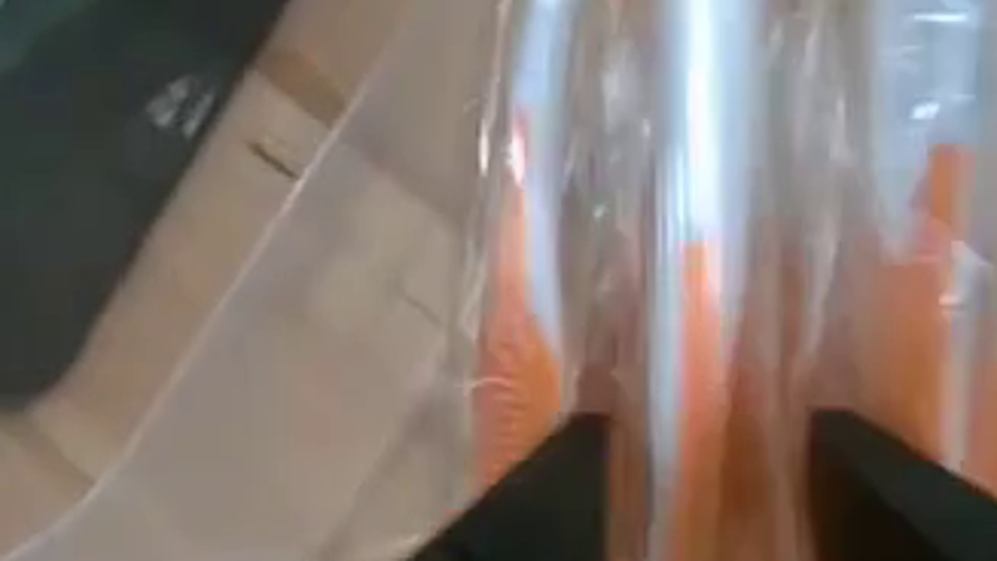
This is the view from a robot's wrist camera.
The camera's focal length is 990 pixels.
- Estimate how far from the lens the wrapped orange-and-white toothbrush at pixel (699, 339) is. Measure in inches.
= 4.0
- Work out how much the end effector should move sideways and vertically to point at the wrapped orange-and-white toothbrush at pixel (699, 339). Measure in inches. Positive means right and down.
= -0.1, -0.5
